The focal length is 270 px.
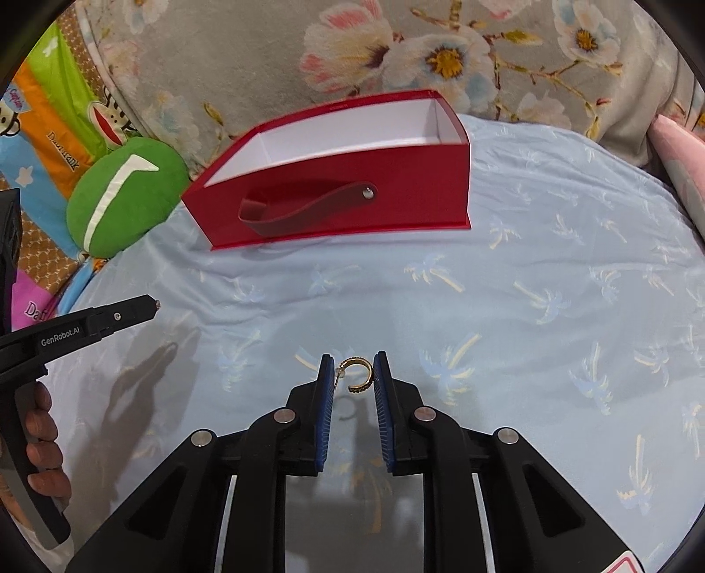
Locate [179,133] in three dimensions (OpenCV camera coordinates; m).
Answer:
(-0.415, -0.388, 0.467)

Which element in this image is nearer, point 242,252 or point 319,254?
point 319,254

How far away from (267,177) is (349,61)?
0.32m

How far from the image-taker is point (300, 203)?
262mm

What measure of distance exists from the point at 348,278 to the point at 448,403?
0.439ft

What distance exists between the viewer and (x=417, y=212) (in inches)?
9.95

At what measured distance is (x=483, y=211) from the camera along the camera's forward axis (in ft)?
0.88

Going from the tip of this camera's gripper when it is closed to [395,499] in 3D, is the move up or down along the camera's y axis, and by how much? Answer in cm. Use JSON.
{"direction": "down", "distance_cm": 6.9}

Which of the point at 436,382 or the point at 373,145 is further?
the point at 373,145

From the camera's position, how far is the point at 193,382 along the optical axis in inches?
7.35

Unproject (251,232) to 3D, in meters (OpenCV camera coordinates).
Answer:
(-0.122, -0.075, 0.303)

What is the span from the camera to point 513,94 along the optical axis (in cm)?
34.2

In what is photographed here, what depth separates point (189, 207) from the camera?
10.95 inches

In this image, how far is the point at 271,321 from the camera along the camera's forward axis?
21.7 centimetres

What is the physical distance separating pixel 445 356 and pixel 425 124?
38.5cm

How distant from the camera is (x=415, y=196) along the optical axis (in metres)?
0.24

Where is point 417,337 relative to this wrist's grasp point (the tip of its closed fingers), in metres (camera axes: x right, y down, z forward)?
(0.042, -0.009, 0.052)

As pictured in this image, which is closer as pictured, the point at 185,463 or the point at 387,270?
the point at 185,463

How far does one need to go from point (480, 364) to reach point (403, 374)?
50 mm

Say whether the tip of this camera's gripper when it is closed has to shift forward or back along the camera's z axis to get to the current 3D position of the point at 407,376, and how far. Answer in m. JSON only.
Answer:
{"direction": "forward", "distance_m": 0.033}

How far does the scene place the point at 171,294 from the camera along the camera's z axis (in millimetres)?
279

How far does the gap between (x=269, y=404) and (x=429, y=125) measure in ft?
1.46

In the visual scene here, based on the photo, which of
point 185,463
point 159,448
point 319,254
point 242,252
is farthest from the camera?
point 242,252

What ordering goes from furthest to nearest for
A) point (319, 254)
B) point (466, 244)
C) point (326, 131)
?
point (326, 131) > point (319, 254) > point (466, 244)

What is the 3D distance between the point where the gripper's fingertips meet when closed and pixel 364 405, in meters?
0.04

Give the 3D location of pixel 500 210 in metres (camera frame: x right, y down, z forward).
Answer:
(0.165, -0.097, 0.267)

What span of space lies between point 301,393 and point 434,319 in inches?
4.90
